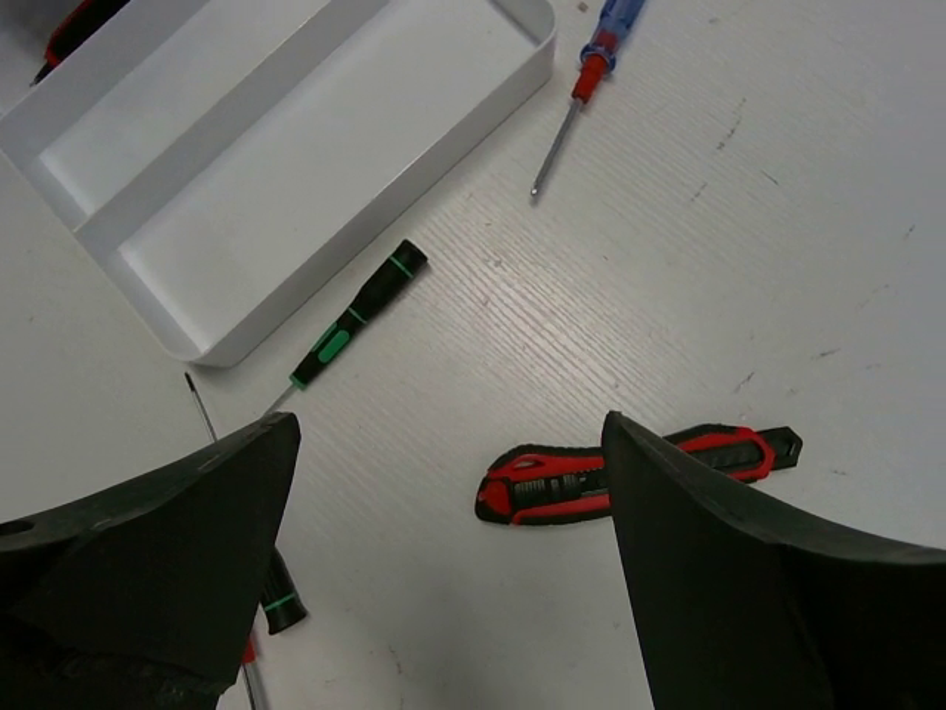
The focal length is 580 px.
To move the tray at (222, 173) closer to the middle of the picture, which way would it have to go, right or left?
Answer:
right
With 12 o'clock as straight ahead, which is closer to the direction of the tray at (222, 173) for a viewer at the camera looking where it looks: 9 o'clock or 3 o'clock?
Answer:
9 o'clock
